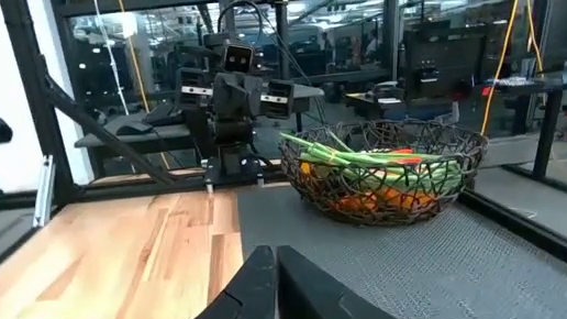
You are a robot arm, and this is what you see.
Measured against the claw, the basket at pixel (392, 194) lies right.
In the pointing direction, the distance still to close between the jaws and the basket is 35.9 cm.
